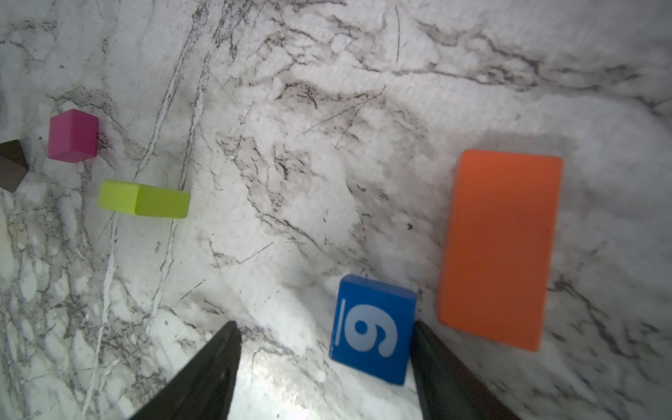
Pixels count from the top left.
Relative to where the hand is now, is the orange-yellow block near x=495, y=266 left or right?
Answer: right
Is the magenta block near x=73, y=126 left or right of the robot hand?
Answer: left
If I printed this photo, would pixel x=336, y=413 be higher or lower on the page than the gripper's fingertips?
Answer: lower
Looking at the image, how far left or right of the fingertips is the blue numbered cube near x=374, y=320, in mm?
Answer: right 19 millimeters
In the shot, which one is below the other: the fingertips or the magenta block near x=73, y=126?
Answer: the fingertips
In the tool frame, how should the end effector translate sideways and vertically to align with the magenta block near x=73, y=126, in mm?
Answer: left 179 millimeters, up 57 millimeters
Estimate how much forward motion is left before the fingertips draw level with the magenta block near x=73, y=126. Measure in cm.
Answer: 11 centimeters
